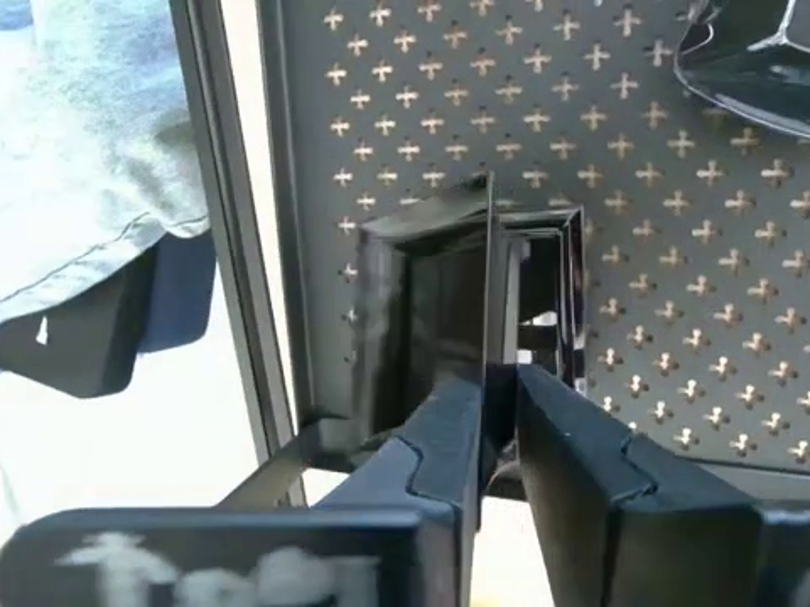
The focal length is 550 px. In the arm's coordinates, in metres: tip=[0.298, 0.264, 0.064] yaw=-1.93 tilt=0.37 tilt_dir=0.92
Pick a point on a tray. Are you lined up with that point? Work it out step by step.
Tray: pixel (729, 338)
Spot straight below the gripper: (568, 311)
Gap right in the picture ≈ 0.046 m
Gap up in the picture ≈ -0.004 m
Picture right, in the arm's axes = (cos(yaw), sin(yaw)) = (cos(-1.93), sin(-1.93)) = (-0.352, -0.936)
Picture up, in the arm's axes = (-sin(yaw), cos(yaw)) = (0.936, -0.352)
Move = gap right × picture right + gap up × picture up = 0.046 × (-0.352, -0.936) + (-0.004) × (0.936, -0.352) = (-0.020, -0.042) m
New position = tip + move = (0.298, 0.264) + (-0.020, -0.042) = (0.278, 0.222) m
Distance to move = √((-0.020)² + (-0.042)²) = 0.047 m
Lined up (within 0.02 m)? 0.047 ≥ 0.02, so no
